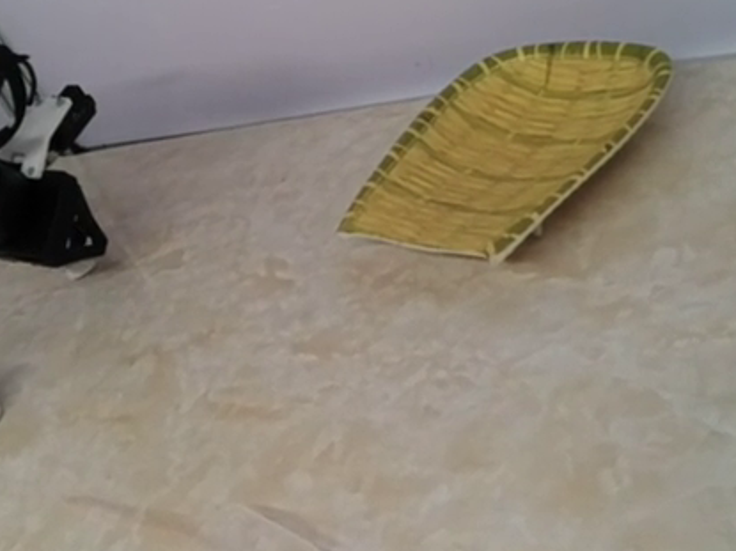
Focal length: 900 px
### Depth reading at the spot at (x=454, y=541) in millimetres? Just the number.
376

### Given the spot at (x=105, y=342) and the spot at (x=334, y=442), return the one farther from the camera.
spot at (x=105, y=342)

### Depth to the spot at (x=497, y=124), please. Measure in millimetres. Just the number.
610

### Can you measure the spot at (x=321, y=289) to the spot at (x=105, y=342) in millimetres? Just the number.
170

### What's the z-distance of the spot at (x=321, y=289) from the camera in millimetres? Just the number.
564

### Does the camera see the spot at (x=568, y=275) from a shorter distance than the spot at (x=369, y=149)?
Yes

